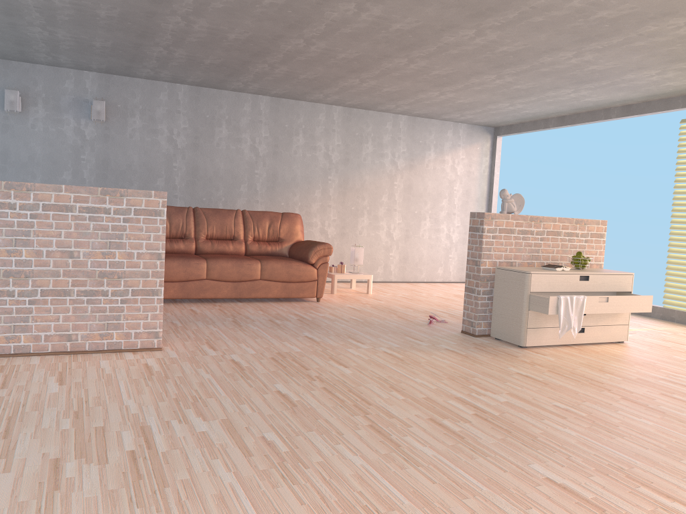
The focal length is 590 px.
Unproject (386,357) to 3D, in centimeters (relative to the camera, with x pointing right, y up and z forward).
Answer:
(30, -70, 412)

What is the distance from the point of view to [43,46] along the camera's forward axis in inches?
232

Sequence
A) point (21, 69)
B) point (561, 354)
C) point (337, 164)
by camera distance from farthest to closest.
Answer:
point (337, 164) → point (21, 69) → point (561, 354)

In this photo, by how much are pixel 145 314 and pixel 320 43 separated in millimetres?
2853

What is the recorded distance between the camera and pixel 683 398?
3518 mm

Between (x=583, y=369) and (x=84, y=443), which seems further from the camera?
(x=583, y=369)

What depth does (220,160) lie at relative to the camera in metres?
7.65

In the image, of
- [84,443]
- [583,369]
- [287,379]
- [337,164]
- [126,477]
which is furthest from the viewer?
[337,164]

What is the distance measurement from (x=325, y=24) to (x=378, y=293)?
3.69 m

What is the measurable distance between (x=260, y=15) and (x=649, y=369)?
3.89 metres

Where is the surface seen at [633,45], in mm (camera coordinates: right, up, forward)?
(2349, 1715, 4805)

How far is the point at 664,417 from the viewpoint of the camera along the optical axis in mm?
3139

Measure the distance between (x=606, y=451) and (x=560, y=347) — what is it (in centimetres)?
226

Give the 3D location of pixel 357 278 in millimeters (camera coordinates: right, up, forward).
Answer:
(178, -261, 7341)

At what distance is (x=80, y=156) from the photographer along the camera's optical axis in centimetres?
697

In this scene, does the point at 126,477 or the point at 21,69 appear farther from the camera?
the point at 21,69

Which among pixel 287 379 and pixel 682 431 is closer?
pixel 682 431

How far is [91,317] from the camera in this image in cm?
377

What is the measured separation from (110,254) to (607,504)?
3074 mm

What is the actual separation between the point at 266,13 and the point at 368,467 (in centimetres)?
355

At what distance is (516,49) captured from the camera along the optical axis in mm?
5113

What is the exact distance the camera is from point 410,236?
351 inches

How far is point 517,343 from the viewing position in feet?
15.4
